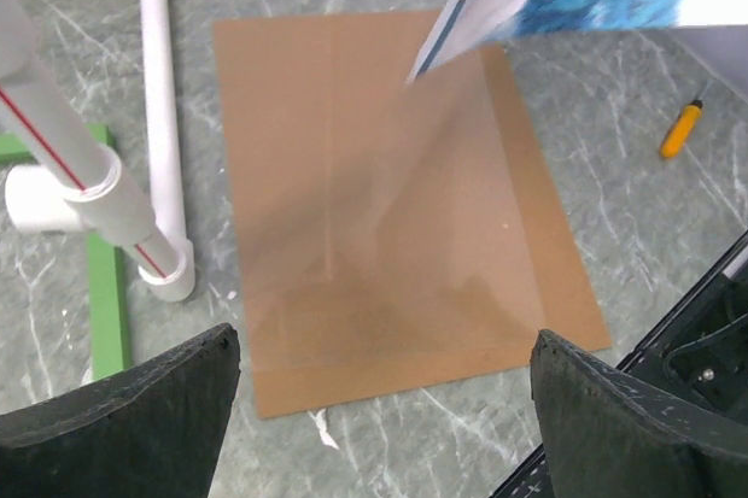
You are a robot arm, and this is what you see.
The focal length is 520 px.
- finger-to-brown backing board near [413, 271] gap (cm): 30.9
